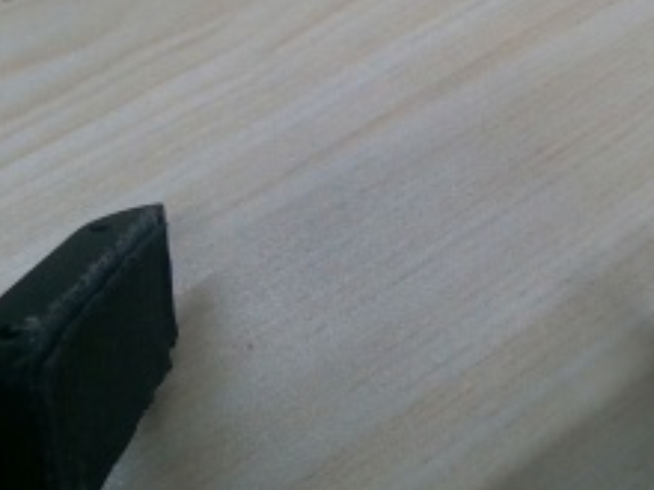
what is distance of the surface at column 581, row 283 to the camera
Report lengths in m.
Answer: 0.112 m
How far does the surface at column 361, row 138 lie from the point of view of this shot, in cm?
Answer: 12.9 cm
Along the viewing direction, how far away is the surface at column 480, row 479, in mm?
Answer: 101 mm
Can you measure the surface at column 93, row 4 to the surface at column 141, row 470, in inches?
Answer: 4.2 in
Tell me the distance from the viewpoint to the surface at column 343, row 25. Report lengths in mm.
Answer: 142 mm
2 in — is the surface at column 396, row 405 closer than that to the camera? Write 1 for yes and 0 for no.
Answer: 0
